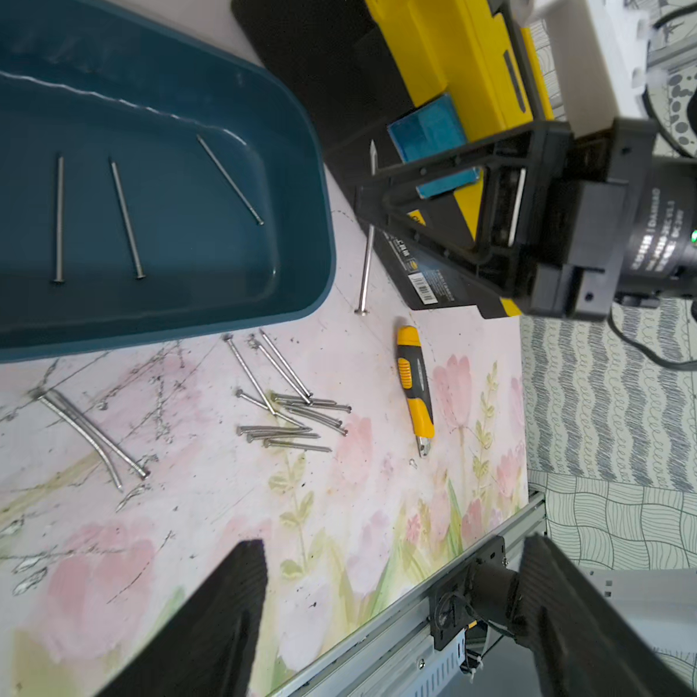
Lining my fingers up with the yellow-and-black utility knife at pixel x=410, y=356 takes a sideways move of 0.8in right.
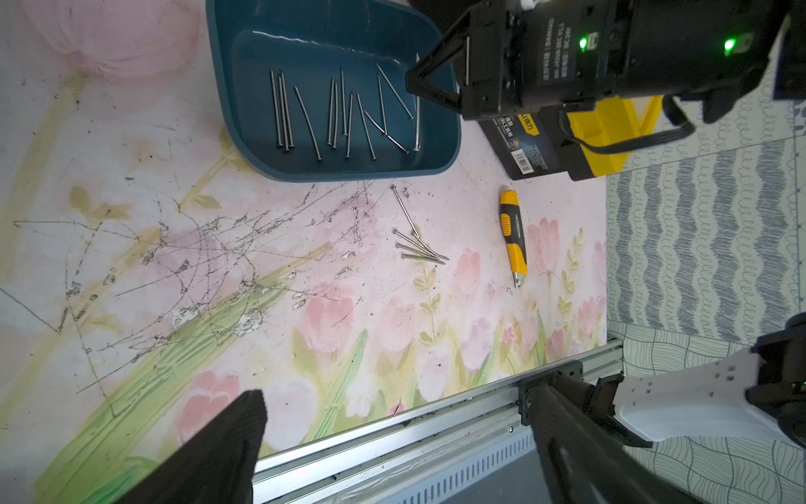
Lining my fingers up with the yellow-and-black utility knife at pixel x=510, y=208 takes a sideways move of 7.2in right.
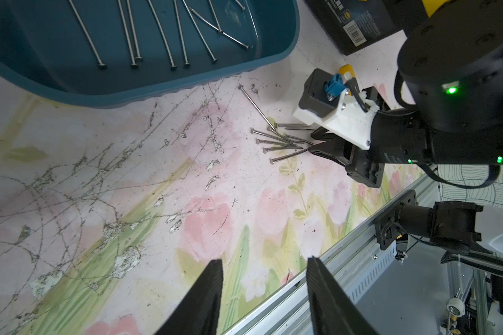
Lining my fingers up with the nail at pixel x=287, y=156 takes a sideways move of 1.4in right.
